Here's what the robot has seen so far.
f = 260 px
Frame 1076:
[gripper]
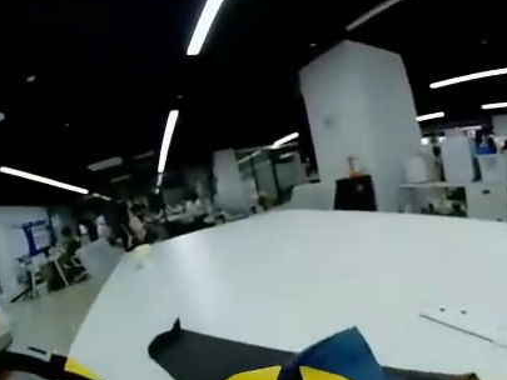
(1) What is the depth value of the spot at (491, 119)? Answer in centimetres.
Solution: 386 centimetres
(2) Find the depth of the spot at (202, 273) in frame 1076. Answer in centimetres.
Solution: 75 centimetres
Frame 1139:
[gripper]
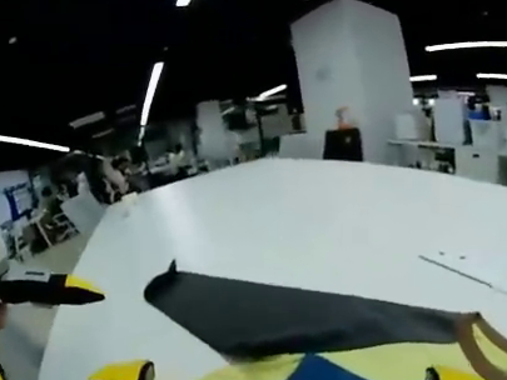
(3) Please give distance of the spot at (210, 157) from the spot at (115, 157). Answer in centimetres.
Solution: 194 centimetres
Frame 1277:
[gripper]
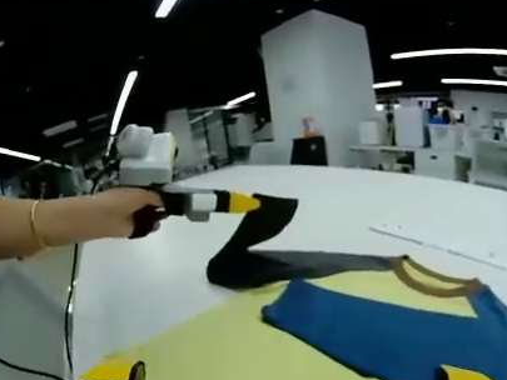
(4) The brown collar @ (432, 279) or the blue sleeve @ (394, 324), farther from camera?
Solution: the brown collar
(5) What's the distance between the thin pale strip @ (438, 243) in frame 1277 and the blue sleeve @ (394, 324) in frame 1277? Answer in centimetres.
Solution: 25 centimetres
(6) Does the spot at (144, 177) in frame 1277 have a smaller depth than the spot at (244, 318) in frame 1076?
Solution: yes
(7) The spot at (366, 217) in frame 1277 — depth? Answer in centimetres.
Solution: 56 centimetres
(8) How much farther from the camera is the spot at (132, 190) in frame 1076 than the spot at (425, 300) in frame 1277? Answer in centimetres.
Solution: 523 centimetres
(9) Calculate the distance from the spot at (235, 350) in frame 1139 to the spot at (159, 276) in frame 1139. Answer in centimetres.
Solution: 21 centimetres
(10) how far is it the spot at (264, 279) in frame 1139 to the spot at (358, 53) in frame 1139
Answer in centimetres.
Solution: 287 centimetres
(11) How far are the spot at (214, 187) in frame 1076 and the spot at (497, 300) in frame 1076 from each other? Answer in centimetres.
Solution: 541 centimetres
